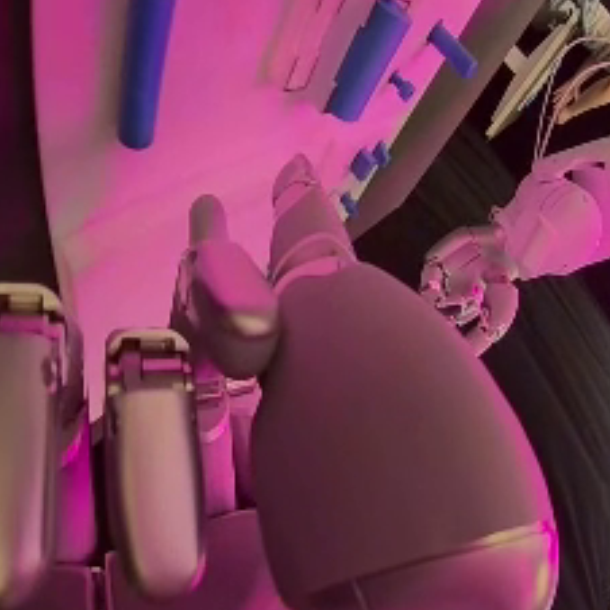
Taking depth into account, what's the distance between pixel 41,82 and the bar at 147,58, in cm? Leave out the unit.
3.4

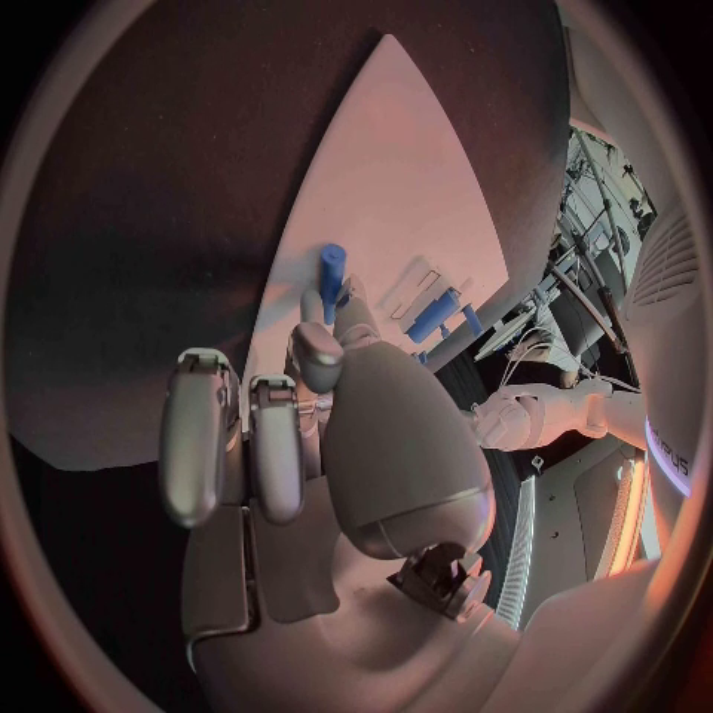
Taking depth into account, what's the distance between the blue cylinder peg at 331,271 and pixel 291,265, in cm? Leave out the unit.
2.3

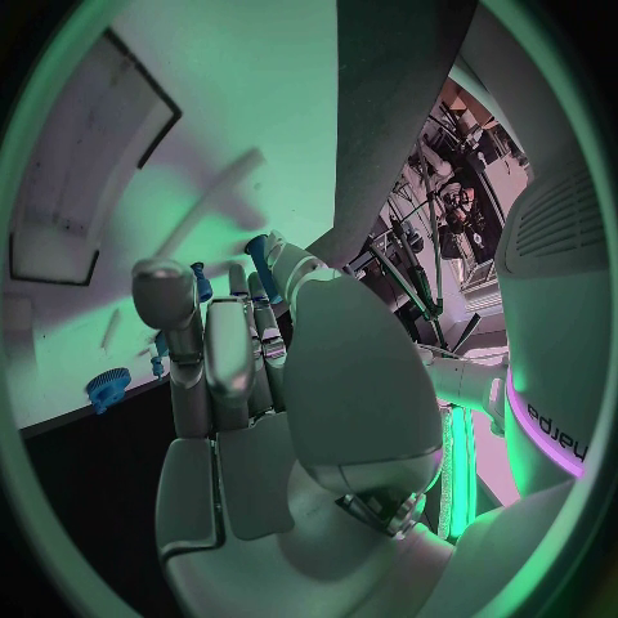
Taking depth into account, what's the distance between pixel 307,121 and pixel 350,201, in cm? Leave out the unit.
14.0

